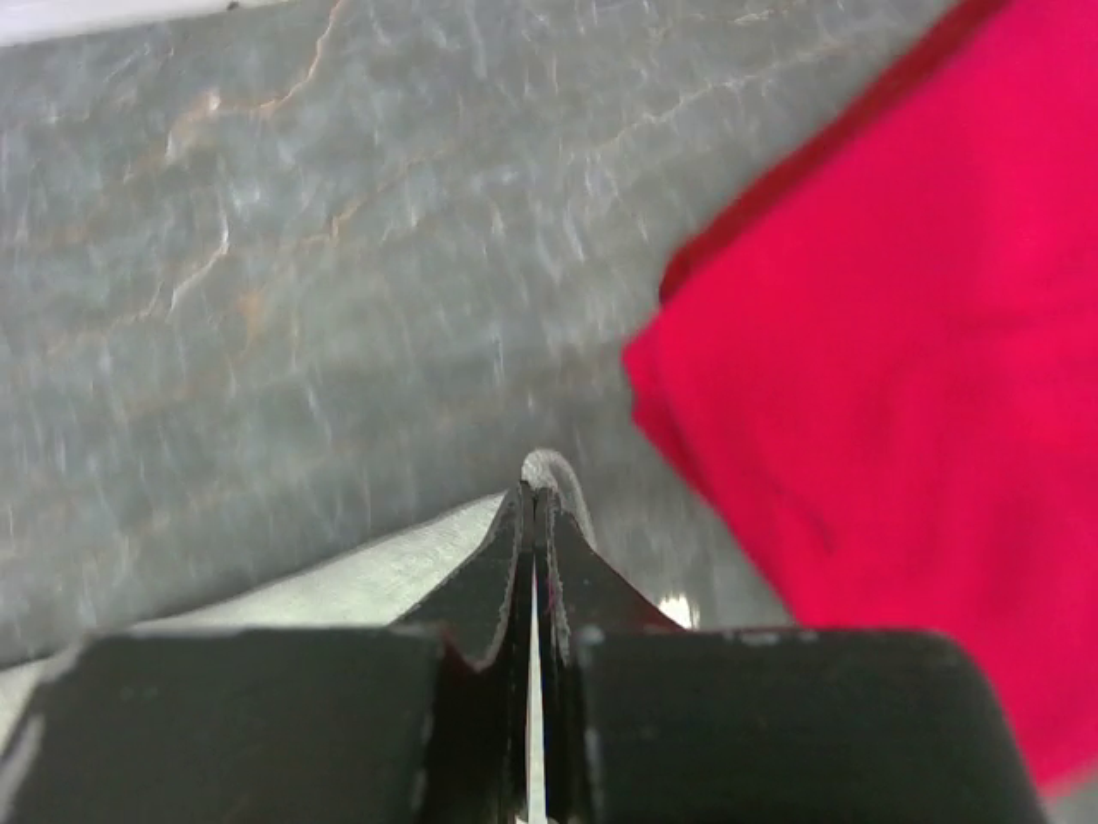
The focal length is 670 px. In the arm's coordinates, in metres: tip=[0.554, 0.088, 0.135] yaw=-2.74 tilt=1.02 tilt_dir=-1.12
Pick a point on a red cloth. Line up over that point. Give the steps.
Red cloth: pixel (863, 373)
Going straight down, the gripper lands at: (561, 512)
Offset right in the image ≈ 0.107 m
Offset up in the image ≈ 0.047 m
Image right, in the arm's axes = (cos(yaw), sin(yaw)) = (cos(-2.74), sin(-2.74)) = (-0.920, -0.391)
Image up, in the arm's axes = (-sin(yaw), cos(yaw)) = (0.391, -0.920)
Move = offset right · image right + offset up · image up = 0.107 · (-0.920, -0.391) + 0.047 · (0.391, -0.920) = (-0.080, -0.085) m
Goal = tip + move = (0.554, 0.088) + (-0.080, -0.085) = (0.474, 0.003) m
Length of the move = √((-0.080)² + (-0.085)²) = 0.117 m
Lined up before moving (within 0.02 m)? 0.117 ≥ 0.02, so no
